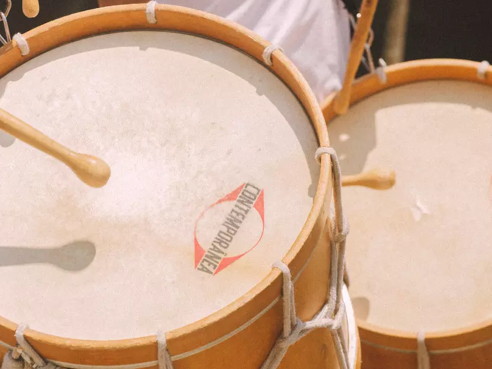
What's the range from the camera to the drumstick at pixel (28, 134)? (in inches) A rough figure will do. Approx. 51 in
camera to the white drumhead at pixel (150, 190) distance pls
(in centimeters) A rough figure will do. Approx. 135 cm
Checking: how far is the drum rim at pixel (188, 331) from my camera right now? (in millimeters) Approx. 1198 mm
